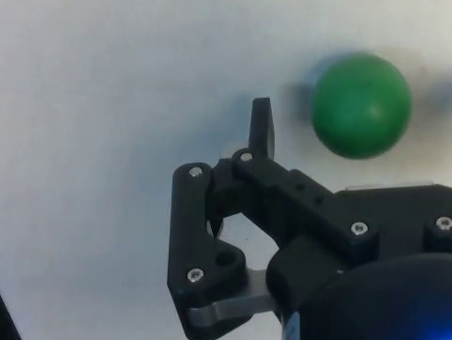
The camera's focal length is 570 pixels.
Teleop here, how wide is the small green ball at pixel 362,106 so I can set the jaws in cm? Answer in JSON. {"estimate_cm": 4.4}
